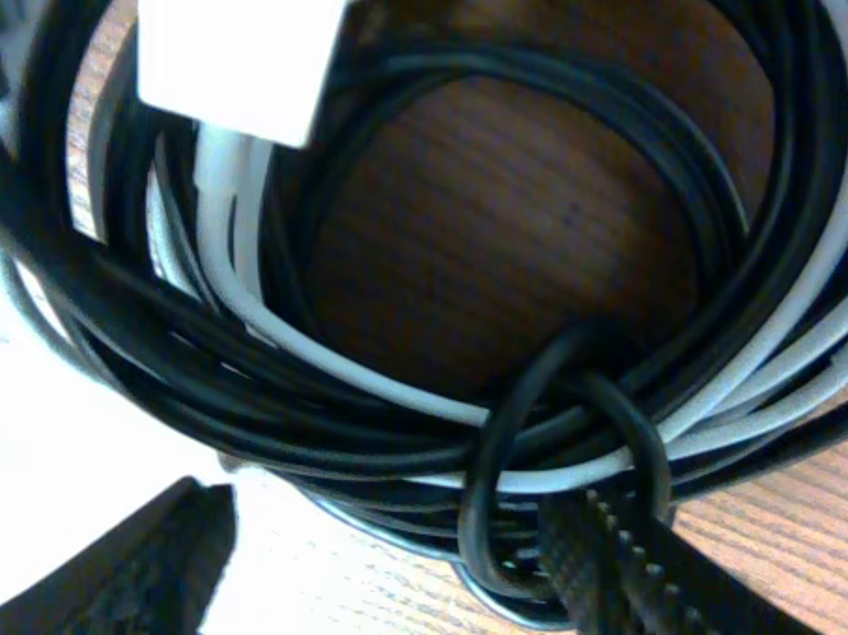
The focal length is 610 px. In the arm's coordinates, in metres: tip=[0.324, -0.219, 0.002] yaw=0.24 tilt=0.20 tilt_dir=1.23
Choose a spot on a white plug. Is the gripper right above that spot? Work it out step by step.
White plug: pixel (241, 47)
Spot straight below the gripper: (387, 514)
Offset right in the image ≈ -0.016 m
Offset up in the image ≈ 0.065 m
Image right, in the arm's axes = (cos(yaw), sin(yaw)) = (cos(0.24), sin(0.24)) = (0.971, 0.238)
Image up, in the arm's axes = (-sin(yaw), cos(yaw)) = (-0.238, 0.971)
Move = offset right · image right + offset up · image up = -0.016 · (0.971, 0.238) + 0.065 · (-0.238, 0.971) = (-0.031, 0.059) m
Target = tip + move = (0.324, -0.219) + (-0.031, 0.059) = (0.293, -0.160) m
Length of the move = √((-0.031)² + 0.059²) = 0.067 m
Lined up (within 0.02 m)? 0.067 ≥ 0.02, so no
